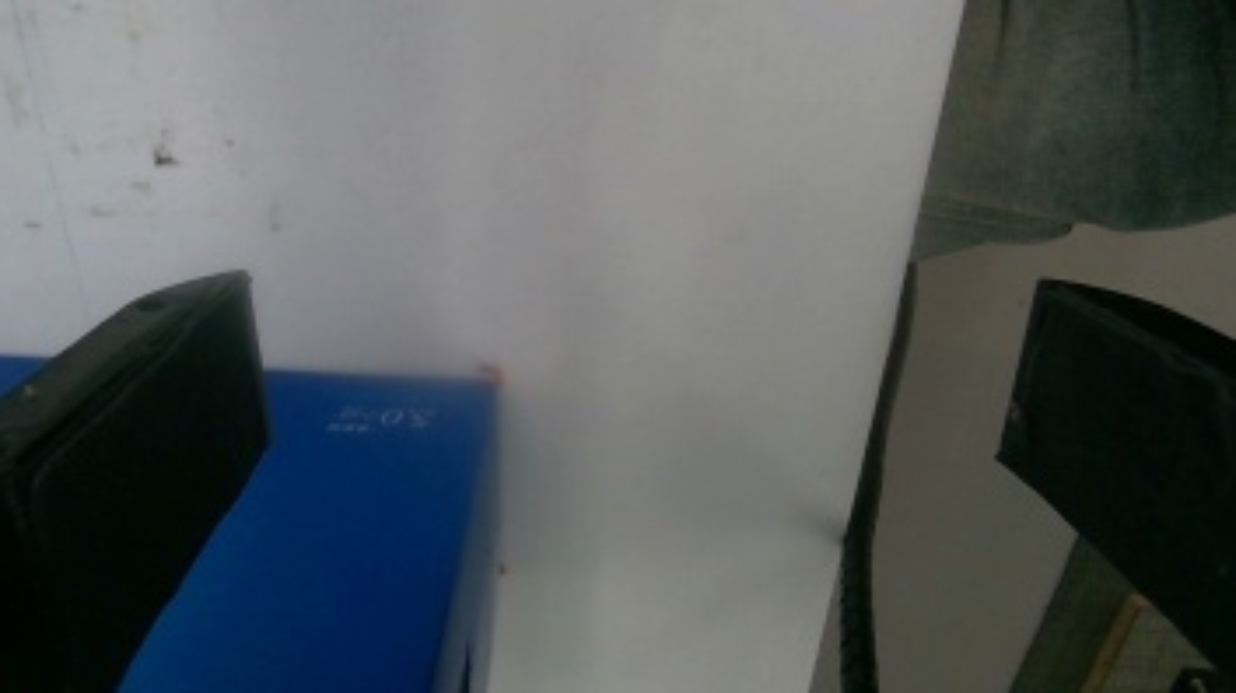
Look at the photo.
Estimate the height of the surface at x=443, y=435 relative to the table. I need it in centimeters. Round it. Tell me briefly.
Measured up from the table, the surface at x=443, y=435 is at 4 centimetres.
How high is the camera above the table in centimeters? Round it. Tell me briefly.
The lens's height over the table is 25 centimetres.
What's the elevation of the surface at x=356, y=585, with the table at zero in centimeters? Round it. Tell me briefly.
Relative to the table, the height of the surface at x=356, y=585 is 10 centimetres.
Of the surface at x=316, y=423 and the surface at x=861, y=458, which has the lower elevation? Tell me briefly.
The one that's lower is the surface at x=861, y=458.
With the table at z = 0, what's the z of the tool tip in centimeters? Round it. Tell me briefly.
The fingertips are 15 centimetres off the table.
